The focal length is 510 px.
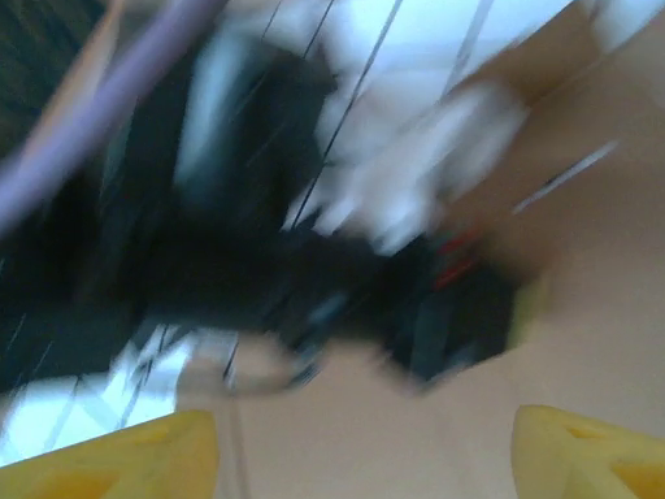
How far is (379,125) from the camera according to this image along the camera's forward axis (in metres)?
0.431

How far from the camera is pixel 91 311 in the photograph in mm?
150

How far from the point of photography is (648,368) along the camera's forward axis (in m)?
0.246

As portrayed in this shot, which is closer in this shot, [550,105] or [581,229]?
[581,229]

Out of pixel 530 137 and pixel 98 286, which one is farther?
pixel 530 137

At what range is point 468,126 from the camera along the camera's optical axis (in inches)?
9.59

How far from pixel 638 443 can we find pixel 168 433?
0.070 metres

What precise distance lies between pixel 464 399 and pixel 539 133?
0.594 ft

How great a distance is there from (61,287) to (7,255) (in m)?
0.016

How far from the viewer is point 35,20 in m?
0.602

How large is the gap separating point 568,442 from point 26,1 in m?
0.717

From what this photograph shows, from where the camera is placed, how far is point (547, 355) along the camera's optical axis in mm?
278

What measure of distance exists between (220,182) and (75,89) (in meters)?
0.592

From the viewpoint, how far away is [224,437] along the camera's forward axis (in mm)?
395

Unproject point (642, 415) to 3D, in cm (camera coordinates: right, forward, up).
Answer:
(15.0, 24.1, -8.0)

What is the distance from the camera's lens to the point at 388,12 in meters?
0.487

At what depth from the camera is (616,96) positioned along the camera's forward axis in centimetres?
31.3

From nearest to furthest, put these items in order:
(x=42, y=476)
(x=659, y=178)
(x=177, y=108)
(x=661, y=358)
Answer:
(x=42, y=476)
(x=177, y=108)
(x=661, y=358)
(x=659, y=178)

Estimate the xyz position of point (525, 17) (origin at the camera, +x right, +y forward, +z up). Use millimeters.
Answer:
(148, 384, 178)

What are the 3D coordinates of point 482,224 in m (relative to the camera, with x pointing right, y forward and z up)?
(0.099, 0.335, 0.017)

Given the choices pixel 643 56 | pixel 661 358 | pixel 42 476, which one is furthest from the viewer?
pixel 643 56

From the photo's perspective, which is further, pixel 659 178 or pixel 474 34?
pixel 474 34

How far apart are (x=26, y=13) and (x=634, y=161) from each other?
2.122 feet
